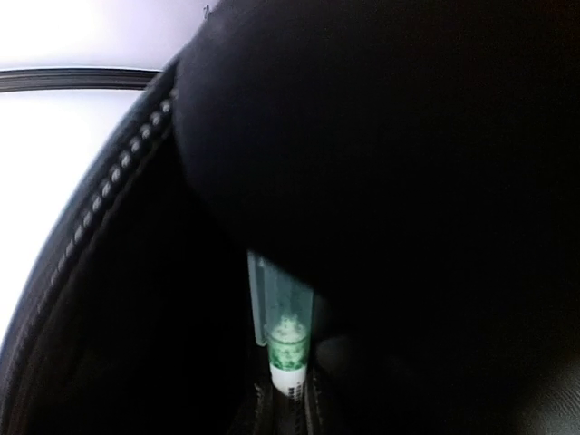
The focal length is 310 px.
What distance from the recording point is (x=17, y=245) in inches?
14.06

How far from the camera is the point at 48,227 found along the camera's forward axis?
0.39 m

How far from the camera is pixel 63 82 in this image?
0.43 meters

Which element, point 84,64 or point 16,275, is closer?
point 16,275

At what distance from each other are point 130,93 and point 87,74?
0.10 metres

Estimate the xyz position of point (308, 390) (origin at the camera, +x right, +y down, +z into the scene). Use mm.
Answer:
(7, 46, 75)

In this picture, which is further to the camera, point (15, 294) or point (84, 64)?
point (84, 64)

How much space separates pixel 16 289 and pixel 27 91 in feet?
1.16

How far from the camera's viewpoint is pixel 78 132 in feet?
1.47

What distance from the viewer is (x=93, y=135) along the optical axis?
46.2 centimetres

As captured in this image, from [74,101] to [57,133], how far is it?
0.242 ft

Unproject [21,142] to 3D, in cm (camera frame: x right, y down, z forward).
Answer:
(-44.4, -12.9, 38.8)

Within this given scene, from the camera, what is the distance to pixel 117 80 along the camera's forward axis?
0.49 meters

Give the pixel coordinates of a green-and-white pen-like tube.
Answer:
(289, 349)

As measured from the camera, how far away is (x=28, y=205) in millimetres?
379

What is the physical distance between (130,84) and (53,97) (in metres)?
0.15

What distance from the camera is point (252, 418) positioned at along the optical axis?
0.07 metres

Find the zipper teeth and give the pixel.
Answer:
(110, 190)

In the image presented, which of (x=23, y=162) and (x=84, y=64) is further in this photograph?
(x=84, y=64)
